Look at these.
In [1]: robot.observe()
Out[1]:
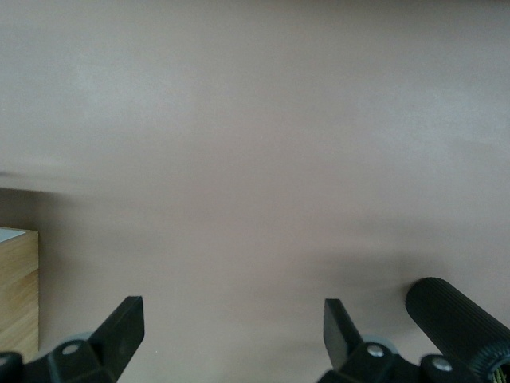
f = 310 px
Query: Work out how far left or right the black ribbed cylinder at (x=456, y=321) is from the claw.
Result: Right: 31 centimetres.
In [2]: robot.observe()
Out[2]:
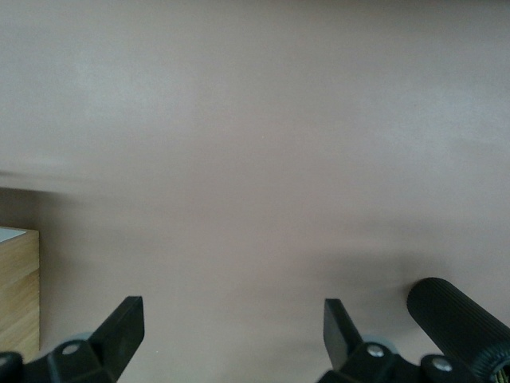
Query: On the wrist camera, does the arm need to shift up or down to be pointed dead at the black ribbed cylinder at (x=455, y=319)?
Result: Down.
